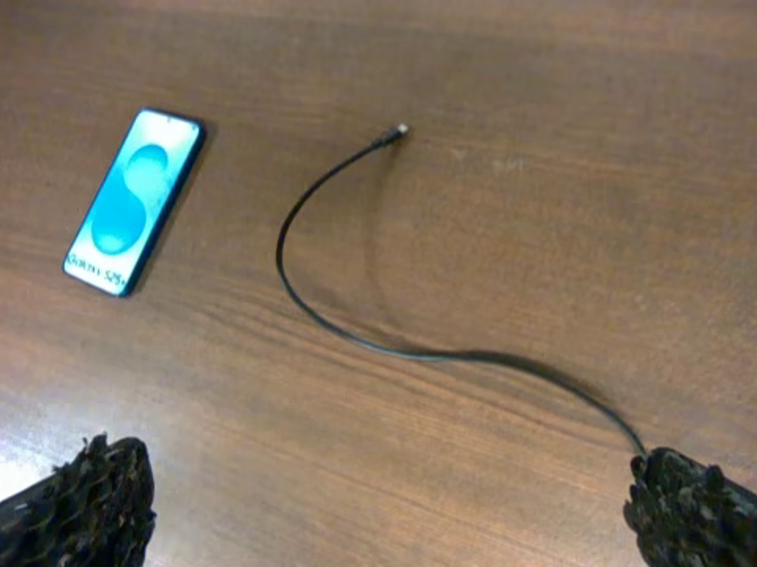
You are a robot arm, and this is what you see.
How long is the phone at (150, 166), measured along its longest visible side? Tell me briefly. Roughly 15.8 cm.
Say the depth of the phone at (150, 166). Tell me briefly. Depth: 43.4 cm.
